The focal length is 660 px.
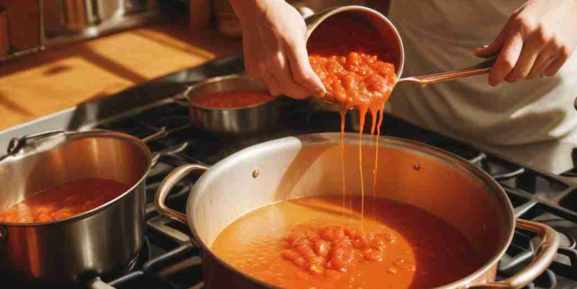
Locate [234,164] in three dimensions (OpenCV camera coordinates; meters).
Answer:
(-0.10, 0.04, 1.20)

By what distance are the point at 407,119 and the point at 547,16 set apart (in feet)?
2.18

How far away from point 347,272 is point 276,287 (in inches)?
11.8

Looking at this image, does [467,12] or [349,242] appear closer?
[349,242]

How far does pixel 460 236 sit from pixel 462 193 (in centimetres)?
9

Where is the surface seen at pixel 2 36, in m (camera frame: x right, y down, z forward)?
(-0.89, -0.33, 2.01)

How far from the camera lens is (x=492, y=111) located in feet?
5.64

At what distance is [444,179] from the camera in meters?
1.24

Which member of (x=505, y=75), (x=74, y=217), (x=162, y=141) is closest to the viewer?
(x=74, y=217)

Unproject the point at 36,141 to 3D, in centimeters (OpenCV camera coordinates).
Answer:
(-52, -1, 134)

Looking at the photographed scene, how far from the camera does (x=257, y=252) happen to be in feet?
3.85

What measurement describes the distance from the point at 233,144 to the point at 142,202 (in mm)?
528

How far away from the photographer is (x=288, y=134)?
5.62 feet

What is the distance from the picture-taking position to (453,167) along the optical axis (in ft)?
3.96

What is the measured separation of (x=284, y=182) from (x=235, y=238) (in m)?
0.16

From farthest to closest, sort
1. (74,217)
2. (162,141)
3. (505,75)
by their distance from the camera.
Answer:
1. (162,141)
2. (505,75)
3. (74,217)

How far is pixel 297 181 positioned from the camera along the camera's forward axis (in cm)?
133

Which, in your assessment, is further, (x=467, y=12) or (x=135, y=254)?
(x=467, y=12)

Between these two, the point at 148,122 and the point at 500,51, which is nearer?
the point at 500,51

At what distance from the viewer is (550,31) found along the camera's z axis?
1.23 m

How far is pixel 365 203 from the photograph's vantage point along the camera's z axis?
1.35 meters

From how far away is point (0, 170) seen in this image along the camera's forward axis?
1.24 meters

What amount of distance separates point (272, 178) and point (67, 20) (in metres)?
1.32
